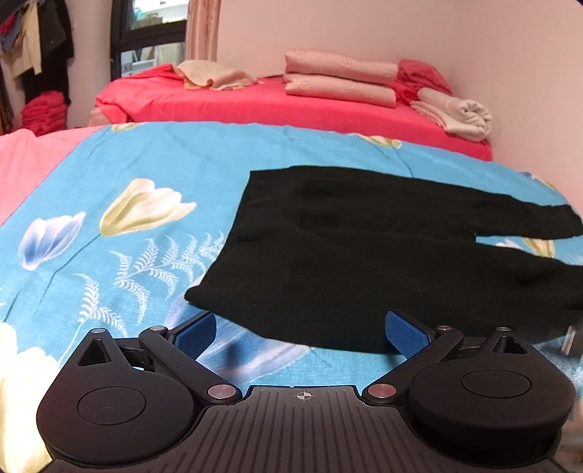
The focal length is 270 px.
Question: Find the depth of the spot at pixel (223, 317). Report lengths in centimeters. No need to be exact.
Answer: roughly 18 cm

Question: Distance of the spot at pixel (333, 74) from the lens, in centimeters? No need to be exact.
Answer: roughly 92 cm

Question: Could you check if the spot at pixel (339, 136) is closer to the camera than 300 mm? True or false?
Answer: false

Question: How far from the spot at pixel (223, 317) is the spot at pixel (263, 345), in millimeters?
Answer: roughly 35 mm

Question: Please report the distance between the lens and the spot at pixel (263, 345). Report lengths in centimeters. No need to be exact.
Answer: roughly 17 cm

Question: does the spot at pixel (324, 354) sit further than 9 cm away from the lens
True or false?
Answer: true

